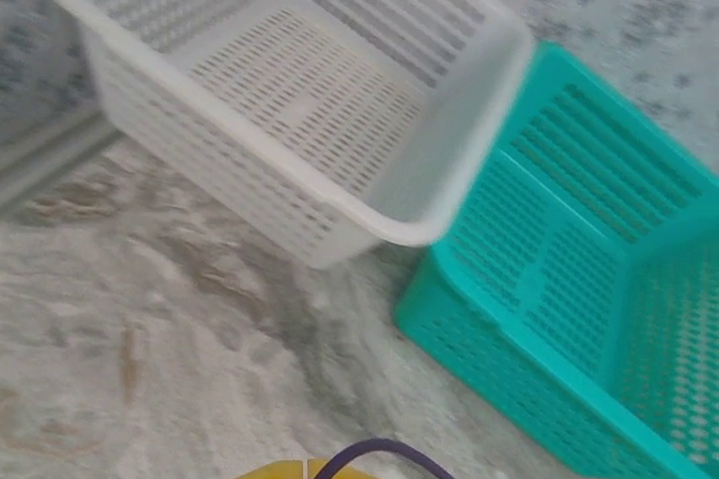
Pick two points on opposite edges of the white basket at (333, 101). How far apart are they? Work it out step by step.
Physical span ~ 27.1 cm
Opposite edges: (110, 118), (502, 118)
Span in pixels = 502 - 110 = 392 px
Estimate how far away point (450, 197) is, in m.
0.30
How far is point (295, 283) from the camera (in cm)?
37.2
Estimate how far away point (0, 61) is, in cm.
32.1
